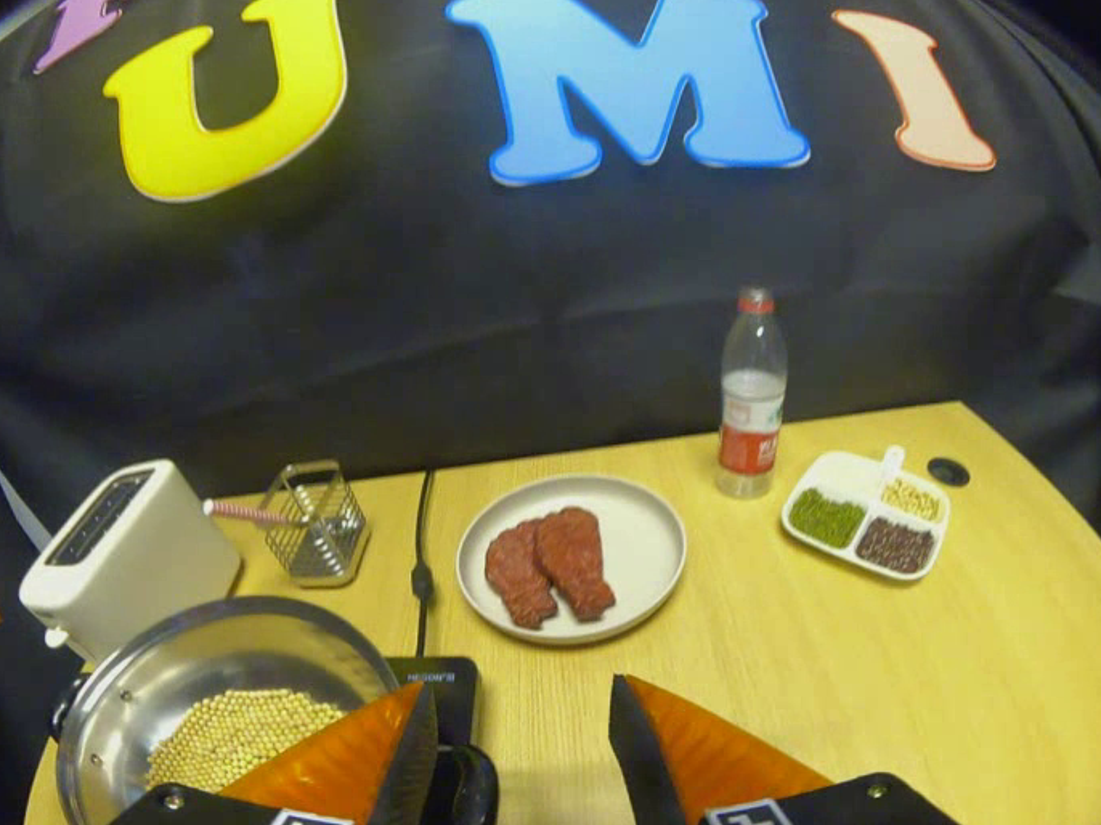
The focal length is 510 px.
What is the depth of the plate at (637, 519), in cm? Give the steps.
Physical size ≈ 21.0 cm
Edge pixels: (458, 560), (684, 560)
Size in the image = 684 - 458 = 226 px
Distance = focal length · physical size / size in the image = 510 · 21.0 / 226 = 47.4 cm
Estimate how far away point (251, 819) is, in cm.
6.2
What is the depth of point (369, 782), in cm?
8.9
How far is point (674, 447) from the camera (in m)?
0.607
